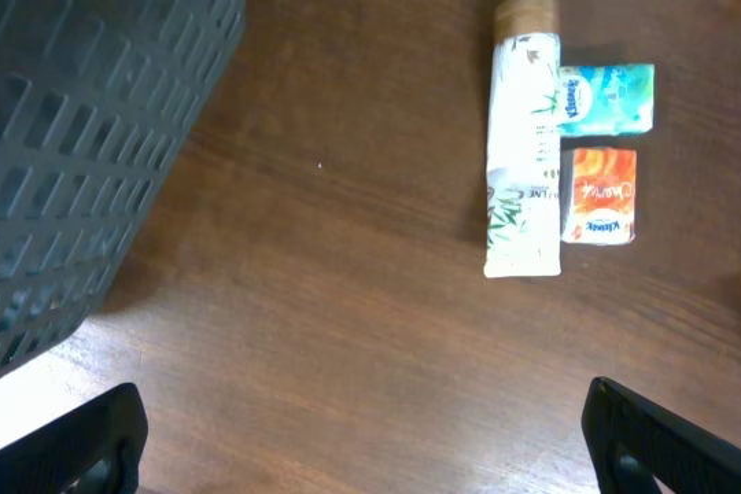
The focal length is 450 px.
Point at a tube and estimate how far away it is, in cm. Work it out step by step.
Location: (523, 124)
Endpoints: (489, 139), (559, 139)
Size in the image = 559 - 489 = 70 px
Real size ≈ 5.1 cm
Distance from the camera = focal length * real size / size in the image = 450 * 5.1 / 70 = 32.8 cm
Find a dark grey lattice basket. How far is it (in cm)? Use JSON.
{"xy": [72, 81], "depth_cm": 19.9}
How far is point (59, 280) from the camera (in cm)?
28.6
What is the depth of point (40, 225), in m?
0.232
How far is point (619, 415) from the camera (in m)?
0.081
